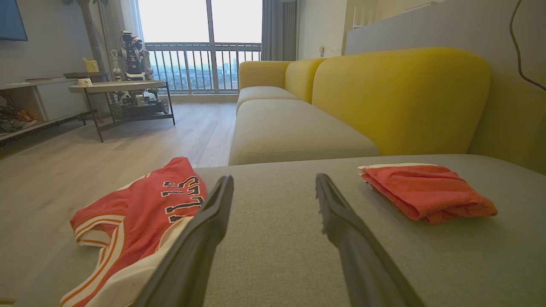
distance between point x=392, y=168 and point x=283, y=137 (centimeters) = 45.8
Euclidean point x=272, y=33–point x=420, y=256 (centimeters) = 389.1
distance from point x=279, y=63 to point x=66, y=36 (centimeters) = 264.5
